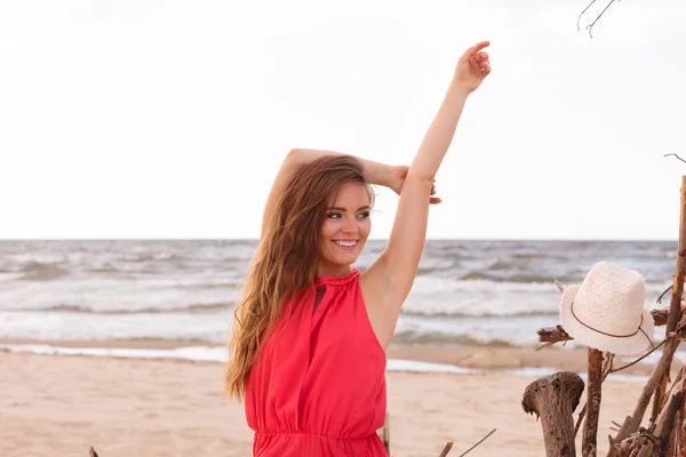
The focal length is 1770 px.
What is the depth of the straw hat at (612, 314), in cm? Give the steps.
Edge pixels: (559, 320), (654, 320)
Real size ~ 21.9 cm
Apparent size = 654 - 559 = 95 px
Depth = focal length * real size / apparent size = 1770 * 21.9 / 95 = 408.0 cm
